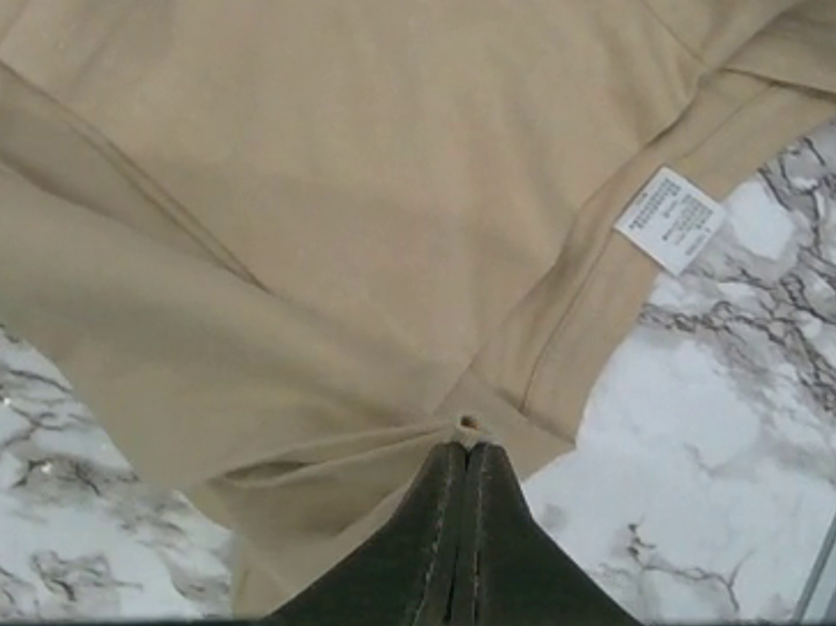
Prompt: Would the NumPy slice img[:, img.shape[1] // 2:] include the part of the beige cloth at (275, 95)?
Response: no

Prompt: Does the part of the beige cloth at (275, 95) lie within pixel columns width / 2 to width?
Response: no

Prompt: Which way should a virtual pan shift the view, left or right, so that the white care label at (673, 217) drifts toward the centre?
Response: right

